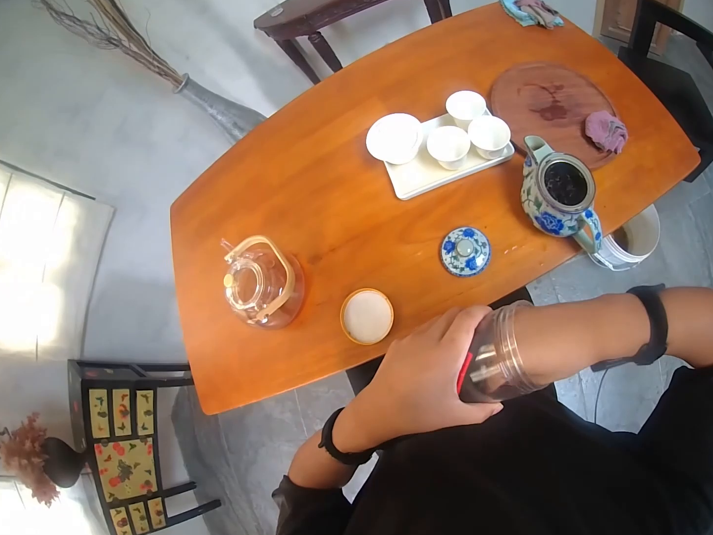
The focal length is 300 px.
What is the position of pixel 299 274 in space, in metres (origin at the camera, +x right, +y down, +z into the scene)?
(-0.091, 0.011, 0.480)

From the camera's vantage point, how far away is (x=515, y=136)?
403 millimetres

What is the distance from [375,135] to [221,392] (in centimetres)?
57.5

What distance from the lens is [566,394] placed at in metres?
0.879

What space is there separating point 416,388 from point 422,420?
0.030 m

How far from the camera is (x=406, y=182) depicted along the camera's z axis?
458 millimetres

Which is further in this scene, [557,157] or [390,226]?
[390,226]

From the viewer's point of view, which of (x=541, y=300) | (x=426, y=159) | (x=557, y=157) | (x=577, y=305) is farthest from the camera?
(x=541, y=300)

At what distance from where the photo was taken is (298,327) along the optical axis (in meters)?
0.514

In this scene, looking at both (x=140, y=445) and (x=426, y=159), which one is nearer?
(x=426, y=159)

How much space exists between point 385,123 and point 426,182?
0.378 ft

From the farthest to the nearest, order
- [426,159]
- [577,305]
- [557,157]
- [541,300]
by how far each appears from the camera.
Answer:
[541,300] → [426,159] → [557,157] → [577,305]

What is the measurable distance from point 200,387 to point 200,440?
145.1 cm

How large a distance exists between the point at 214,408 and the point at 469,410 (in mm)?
548

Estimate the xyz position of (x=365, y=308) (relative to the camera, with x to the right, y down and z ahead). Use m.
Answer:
(0.013, 0.062, 0.454)

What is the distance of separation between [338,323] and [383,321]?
0.079 metres

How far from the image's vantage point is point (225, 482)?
1.424 meters

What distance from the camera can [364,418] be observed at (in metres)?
0.238

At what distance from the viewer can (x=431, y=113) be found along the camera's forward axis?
0.474 meters

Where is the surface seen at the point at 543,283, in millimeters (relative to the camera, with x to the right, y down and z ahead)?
(708, 58, 985)

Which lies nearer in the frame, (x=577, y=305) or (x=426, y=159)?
(x=577, y=305)

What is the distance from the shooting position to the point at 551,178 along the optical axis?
1.107 feet

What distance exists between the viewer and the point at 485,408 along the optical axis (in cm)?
23.0
